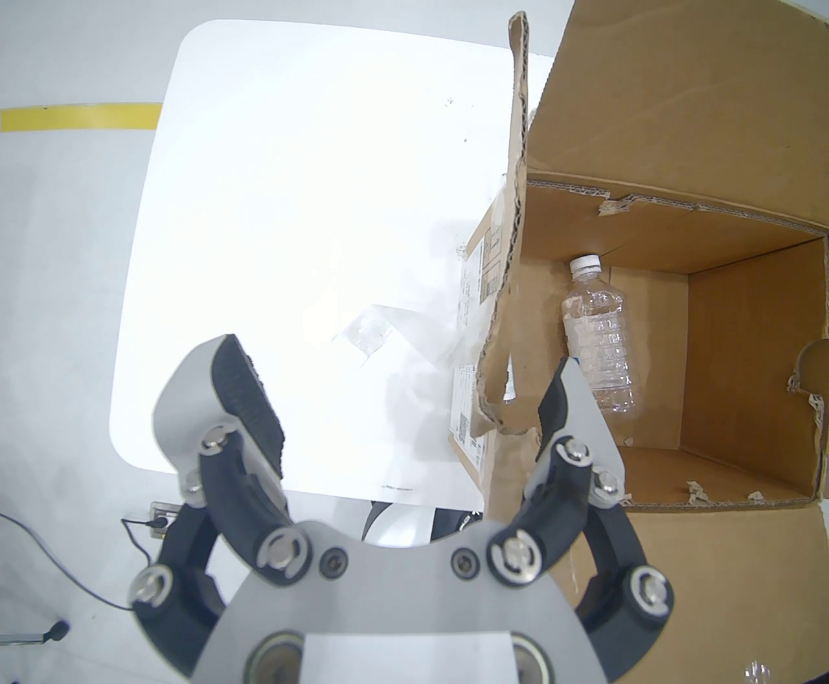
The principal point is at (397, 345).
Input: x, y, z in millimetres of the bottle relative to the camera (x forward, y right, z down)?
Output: [332, 209, -42]
